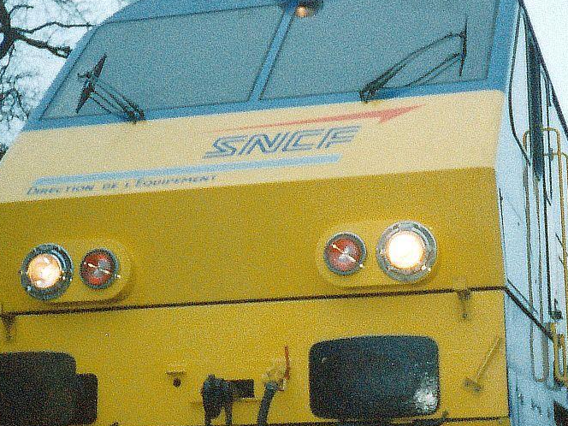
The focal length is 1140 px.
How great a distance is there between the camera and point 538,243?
18.8 ft

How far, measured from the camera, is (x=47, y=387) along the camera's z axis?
14.9 ft

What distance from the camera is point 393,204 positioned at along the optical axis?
461 centimetres

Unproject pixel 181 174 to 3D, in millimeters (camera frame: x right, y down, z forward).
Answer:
(-441, -164, 4957)

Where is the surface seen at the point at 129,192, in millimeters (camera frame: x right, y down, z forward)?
(-662, -90, 4931)

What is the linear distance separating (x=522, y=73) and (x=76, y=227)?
239cm

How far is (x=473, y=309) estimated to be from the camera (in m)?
4.43

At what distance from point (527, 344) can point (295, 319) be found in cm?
109

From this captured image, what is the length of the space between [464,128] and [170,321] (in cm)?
148

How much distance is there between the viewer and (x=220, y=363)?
4689 millimetres

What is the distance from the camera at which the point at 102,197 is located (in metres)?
4.96

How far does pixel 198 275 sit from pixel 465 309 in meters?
1.15

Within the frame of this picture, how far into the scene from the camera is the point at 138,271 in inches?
193

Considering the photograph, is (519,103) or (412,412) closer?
(412,412)

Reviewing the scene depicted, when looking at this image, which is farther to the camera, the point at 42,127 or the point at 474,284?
the point at 42,127

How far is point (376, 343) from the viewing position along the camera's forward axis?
4224mm

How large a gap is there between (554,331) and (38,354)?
2.74 meters

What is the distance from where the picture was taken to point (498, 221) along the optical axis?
4513mm

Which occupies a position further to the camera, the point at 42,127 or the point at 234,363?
the point at 42,127

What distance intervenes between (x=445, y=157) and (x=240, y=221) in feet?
2.93

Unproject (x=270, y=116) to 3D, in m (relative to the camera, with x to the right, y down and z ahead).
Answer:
(-0.06, -0.44, 5.23)
